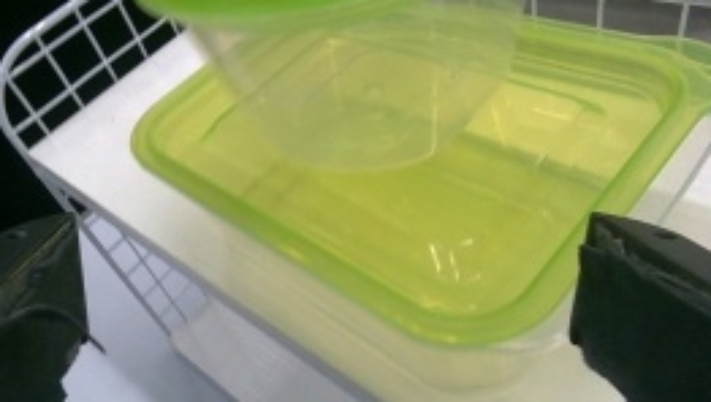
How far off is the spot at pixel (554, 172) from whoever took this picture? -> 6.3 in
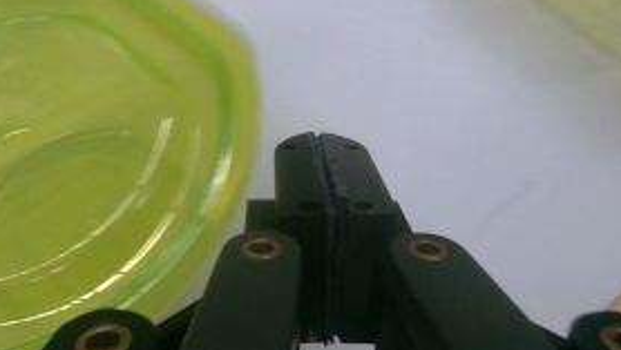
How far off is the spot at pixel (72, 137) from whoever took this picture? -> 6.5 in
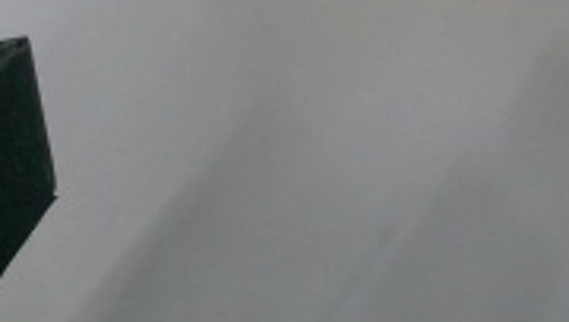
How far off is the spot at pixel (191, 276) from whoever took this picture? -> 4.9 in
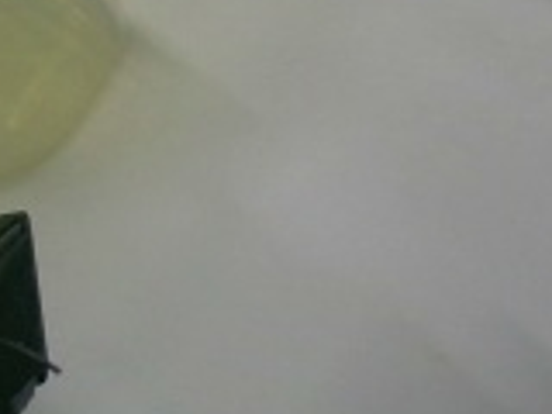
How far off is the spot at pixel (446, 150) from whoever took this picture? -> 6.4 in
